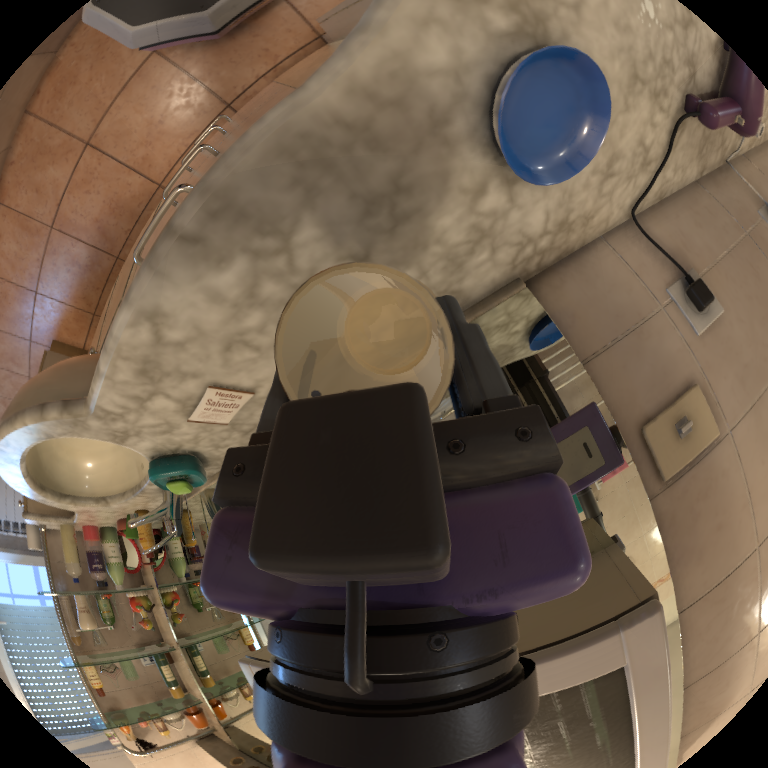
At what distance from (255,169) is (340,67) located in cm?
8.7

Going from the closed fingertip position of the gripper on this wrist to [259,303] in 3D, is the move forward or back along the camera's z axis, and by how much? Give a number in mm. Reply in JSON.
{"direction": "forward", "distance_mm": 91}

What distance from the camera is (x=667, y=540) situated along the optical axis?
0.672 ft

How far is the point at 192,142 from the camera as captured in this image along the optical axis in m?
0.540

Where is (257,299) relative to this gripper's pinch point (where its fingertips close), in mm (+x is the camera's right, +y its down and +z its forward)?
(-113, -47, 86)

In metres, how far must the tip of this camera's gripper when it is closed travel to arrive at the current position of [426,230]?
0.149

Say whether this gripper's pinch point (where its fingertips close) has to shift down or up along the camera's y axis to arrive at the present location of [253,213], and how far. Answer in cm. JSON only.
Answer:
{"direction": "up", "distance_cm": 9.2}

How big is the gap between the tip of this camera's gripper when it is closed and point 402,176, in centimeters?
13.4

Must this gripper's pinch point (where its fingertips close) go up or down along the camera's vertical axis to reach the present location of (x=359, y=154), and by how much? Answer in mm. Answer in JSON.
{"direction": "up", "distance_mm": 130}

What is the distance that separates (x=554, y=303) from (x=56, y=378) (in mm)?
759

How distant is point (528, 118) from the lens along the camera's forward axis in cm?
14.8

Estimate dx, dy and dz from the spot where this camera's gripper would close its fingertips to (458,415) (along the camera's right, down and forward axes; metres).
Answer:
(0.032, 0.043, -0.040)

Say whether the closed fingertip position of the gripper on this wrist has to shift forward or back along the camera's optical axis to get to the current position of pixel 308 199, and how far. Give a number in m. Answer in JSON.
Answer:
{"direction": "forward", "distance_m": 0.022}

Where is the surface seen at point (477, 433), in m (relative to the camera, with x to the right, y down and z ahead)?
(0.023, 0.012, 0.070)

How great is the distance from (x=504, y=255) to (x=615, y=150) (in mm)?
211

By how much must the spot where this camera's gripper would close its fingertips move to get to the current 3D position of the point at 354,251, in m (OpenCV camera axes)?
(-0.024, -0.087, 0.083)

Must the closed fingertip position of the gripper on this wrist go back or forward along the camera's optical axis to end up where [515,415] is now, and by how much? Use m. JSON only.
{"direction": "back", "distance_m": 0.084}

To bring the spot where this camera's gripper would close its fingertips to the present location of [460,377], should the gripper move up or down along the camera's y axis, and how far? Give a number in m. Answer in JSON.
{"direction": "down", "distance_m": 0.028}

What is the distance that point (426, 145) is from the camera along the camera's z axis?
16.4 cm

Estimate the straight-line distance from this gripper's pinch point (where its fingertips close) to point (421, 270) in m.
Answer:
0.167
